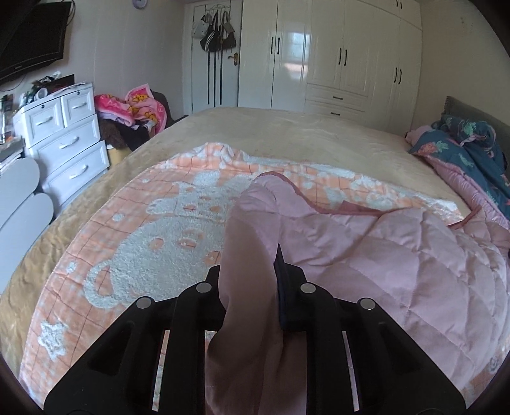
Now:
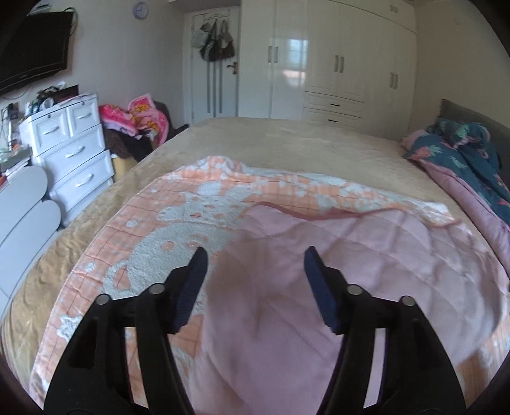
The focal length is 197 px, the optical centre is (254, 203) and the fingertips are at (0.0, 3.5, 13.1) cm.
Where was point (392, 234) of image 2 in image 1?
[421, 230]
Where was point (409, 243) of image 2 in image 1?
[439, 238]
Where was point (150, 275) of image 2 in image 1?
[135, 278]
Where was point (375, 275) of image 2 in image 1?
[415, 274]
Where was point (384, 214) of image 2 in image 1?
[405, 211]
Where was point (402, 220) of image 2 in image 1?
[423, 217]
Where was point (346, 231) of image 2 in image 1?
[366, 227]
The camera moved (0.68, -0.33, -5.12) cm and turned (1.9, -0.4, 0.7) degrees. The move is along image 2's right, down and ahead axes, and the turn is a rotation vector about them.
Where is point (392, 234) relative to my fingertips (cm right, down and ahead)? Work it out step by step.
In image 1: (421, 230)
Lens distortion: too large to triangulate
Depth by eye ≈ 21.8 cm
Right of the camera ≈ 18.9 cm
Down from the camera ≈ 4.3 cm
From the fingertips = (right, down, depth) - fingertips = (18.9, 4.3, 21.8) - (0.0, 3.5, 13.1) = (18.9, 0.8, 8.7) cm
Would closing now pinch that exact spot? no
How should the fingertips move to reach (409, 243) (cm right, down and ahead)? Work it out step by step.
In image 1: (439, 238)
Lens distortion: too large to triangulate
Depth by eye ≈ 20.2 cm
Right of the camera ≈ 21.1 cm
Down from the camera ≈ 5.5 cm
From the fingertips = (right, down, depth) - fingertips = (21.1, 5.5, 20.2) - (0.0, 3.5, 13.1) = (21.1, 2.0, 7.1) cm
Would closing now pinch that exact spot? no
